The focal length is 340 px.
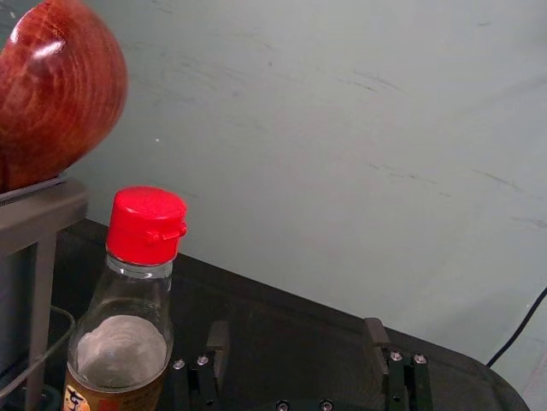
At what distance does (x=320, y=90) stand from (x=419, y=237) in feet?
1.127

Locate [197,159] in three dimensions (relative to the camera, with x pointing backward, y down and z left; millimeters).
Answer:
(-676, -93, 152)

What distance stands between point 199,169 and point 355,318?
42.8 cm

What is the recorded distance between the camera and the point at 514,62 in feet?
1.802

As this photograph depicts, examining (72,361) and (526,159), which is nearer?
(72,361)

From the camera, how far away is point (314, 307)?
0.396 m

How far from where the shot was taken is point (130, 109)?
0.660 m

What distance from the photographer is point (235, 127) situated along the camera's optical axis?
64.5 cm

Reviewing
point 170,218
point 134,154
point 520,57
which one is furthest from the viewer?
point 134,154

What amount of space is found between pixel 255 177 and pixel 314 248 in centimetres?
19.2

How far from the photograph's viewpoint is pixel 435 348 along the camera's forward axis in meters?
0.398

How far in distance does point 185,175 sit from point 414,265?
0.502 meters

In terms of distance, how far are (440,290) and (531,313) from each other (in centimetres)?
15.1

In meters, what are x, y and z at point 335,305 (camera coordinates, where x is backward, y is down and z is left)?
(-0.740, 0.217, -0.138)

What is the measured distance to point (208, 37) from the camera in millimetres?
600

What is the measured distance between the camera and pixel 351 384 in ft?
1.022

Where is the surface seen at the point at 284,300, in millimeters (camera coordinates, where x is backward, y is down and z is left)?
(-393, 109, -13)

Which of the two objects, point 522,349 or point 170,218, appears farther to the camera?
point 522,349

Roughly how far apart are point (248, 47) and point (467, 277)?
2.031 ft

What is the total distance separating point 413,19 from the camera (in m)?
0.550

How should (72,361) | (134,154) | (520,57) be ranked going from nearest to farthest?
(72,361) < (520,57) < (134,154)

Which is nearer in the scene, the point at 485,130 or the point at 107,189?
the point at 485,130

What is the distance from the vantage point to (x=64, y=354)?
0.833 ft
